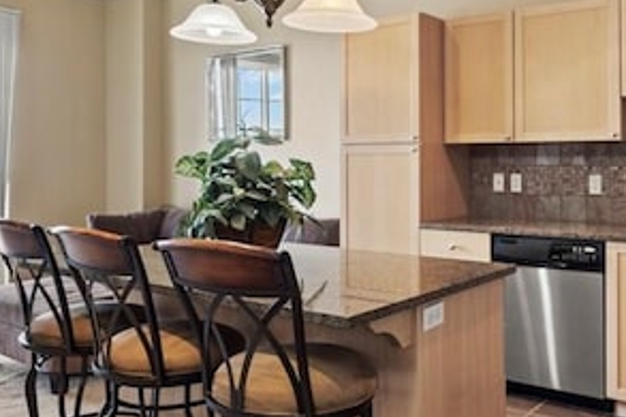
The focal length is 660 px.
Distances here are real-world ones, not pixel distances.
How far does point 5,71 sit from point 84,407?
3335mm

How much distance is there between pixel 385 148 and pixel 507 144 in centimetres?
82

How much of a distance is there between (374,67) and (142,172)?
9.26ft

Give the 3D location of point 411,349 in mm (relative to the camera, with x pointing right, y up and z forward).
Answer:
(286, -401, 1890)

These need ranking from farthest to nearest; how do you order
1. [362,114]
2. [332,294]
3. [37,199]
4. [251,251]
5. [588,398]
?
1. [37,199]
2. [362,114]
3. [588,398]
4. [332,294]
5. [251,251]

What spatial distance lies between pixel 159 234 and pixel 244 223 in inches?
133

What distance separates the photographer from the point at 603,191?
385 centimetres

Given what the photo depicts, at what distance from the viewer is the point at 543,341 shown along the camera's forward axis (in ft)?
11.5

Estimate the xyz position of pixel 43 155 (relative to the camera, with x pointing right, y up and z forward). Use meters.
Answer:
(-2.34, 0.48, 6.03)

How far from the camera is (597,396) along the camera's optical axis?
3347mm

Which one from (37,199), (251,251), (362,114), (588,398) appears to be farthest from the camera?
(37,199)

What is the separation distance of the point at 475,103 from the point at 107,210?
3927 millimetres

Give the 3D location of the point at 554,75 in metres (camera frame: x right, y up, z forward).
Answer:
(1.39, 0.76, 3.65)

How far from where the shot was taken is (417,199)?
396 centimetres

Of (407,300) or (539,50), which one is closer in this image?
(407,300)

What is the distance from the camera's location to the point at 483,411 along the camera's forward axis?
2.20 meters

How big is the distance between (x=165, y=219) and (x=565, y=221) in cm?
319

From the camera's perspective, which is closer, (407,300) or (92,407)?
(407,300)

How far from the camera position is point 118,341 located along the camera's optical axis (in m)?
2.15

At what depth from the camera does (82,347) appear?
90.5 inches

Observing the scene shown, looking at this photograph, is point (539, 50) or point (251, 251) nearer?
point (251, 251)

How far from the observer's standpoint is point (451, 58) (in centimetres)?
407

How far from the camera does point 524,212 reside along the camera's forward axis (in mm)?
4171
